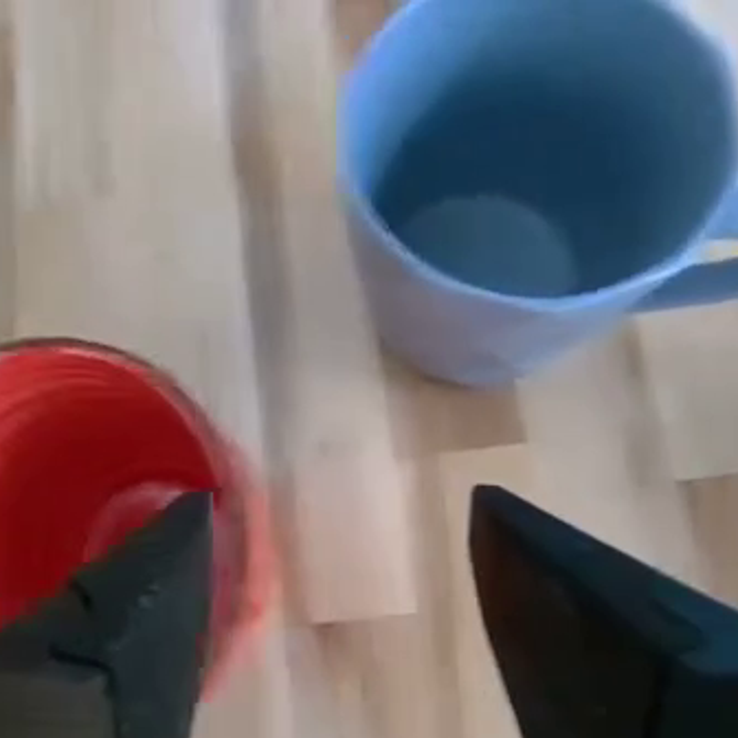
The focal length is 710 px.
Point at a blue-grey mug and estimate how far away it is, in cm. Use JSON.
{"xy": [541, 139], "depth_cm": 21.0}
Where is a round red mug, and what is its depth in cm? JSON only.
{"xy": [34, 453], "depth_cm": 18.6}
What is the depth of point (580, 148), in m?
0.20
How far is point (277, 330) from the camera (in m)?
0.26
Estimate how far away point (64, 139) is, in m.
0.29
